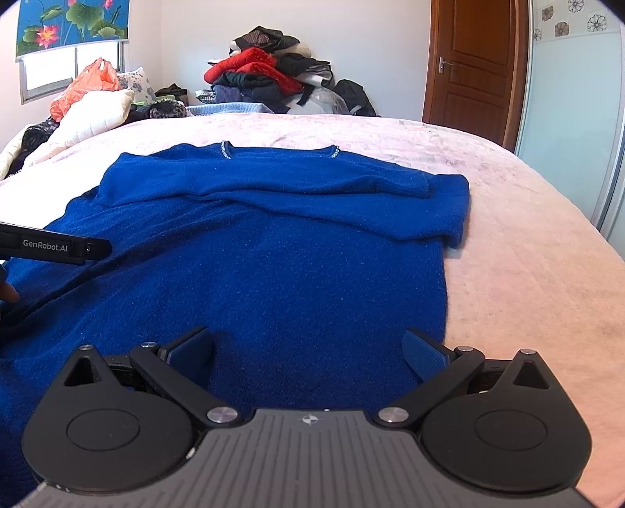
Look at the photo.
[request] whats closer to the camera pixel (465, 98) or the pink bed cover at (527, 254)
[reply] pink bed cover at (527, 254)
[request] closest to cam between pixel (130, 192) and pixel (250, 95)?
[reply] pixel (130, 192)
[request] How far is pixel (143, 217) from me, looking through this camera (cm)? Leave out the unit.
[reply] 24.1
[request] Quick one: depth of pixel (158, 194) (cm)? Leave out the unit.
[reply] 28.0
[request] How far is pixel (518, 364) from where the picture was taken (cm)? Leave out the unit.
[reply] 7.0
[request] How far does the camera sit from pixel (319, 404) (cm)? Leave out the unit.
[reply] 11.2
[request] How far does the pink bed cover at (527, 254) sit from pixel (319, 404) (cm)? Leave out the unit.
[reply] 23.3
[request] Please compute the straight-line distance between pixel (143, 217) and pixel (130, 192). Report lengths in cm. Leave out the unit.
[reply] 8.7
